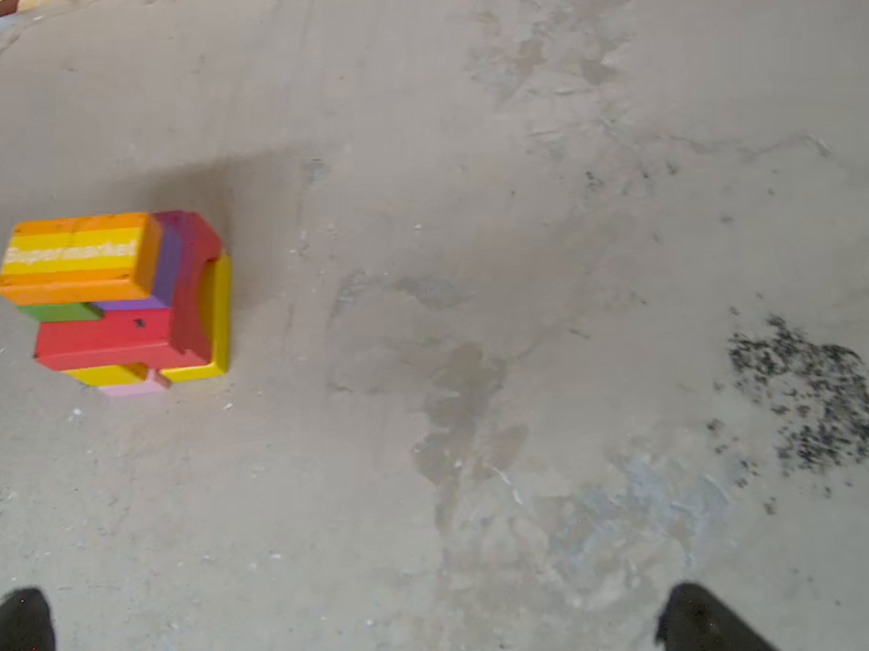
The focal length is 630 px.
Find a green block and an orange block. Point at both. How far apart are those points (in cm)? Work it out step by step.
Green block: pixel (52, 313), depth ≈ 25.5 cm
Orange block: pixel (71, 259), depth ≈ 23.5 cm
Offset in the image plane ≈ 2.6 cm
Depth offset = 25.5 − 23.5 = 2.0 cm
Distance = √(offset in the image plane² + depth offset²) = √(2.6² + 2.0²) = 3.3 cm
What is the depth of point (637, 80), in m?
0.321
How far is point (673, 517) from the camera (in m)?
0.238
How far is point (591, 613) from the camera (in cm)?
23.2
